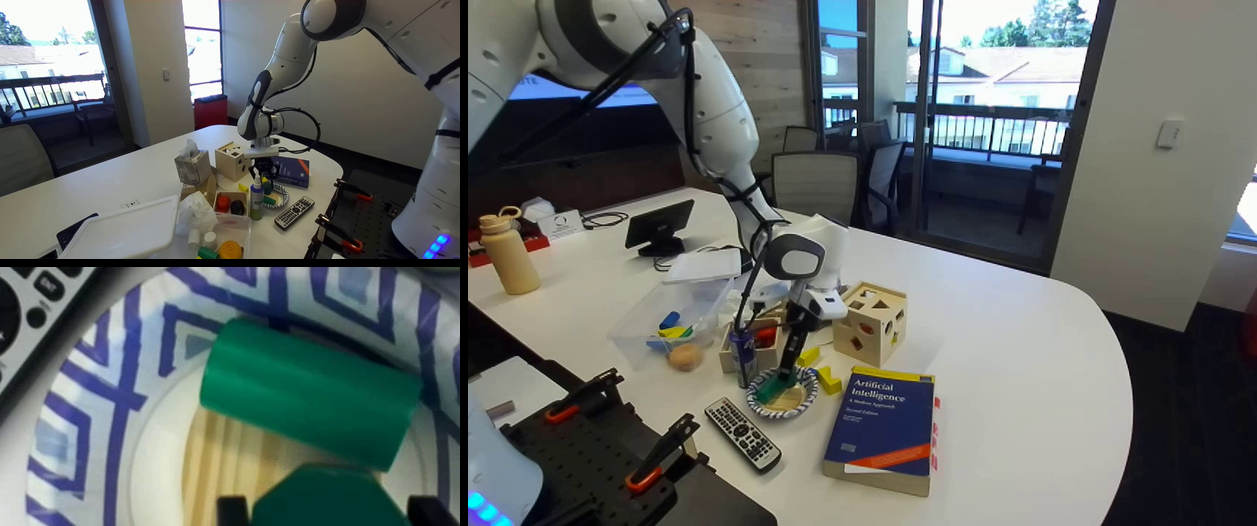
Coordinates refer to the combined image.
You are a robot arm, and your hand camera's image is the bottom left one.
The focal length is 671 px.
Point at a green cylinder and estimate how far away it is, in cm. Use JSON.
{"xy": [312, 394], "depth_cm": 19.8}
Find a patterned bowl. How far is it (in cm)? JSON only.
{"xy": [78, 480], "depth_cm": 21.6}
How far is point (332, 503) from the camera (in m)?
0.16
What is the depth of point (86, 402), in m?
0.21
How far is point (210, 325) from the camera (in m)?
0.21
